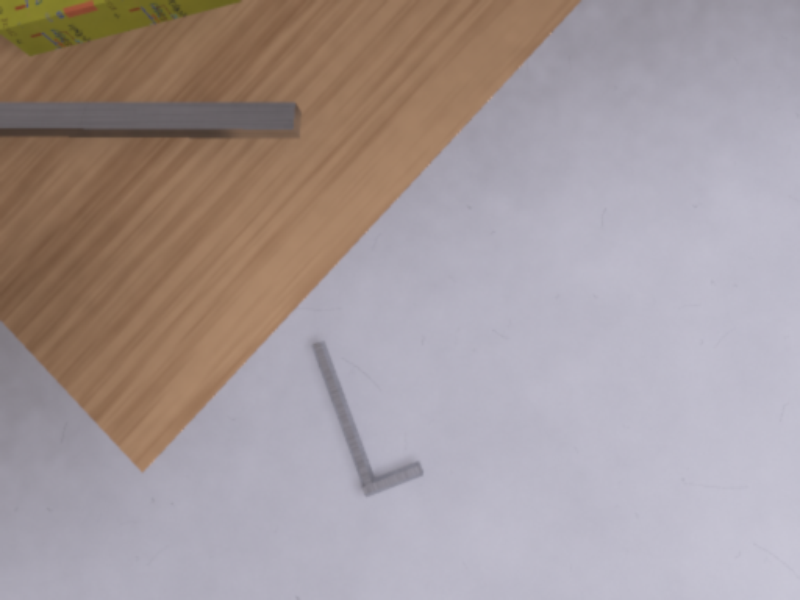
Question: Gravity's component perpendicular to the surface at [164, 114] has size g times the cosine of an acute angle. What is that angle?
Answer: 0°

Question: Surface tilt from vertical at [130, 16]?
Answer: 0°

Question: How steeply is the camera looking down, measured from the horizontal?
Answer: 80°

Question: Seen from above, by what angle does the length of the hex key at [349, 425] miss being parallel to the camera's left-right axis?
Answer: 69°

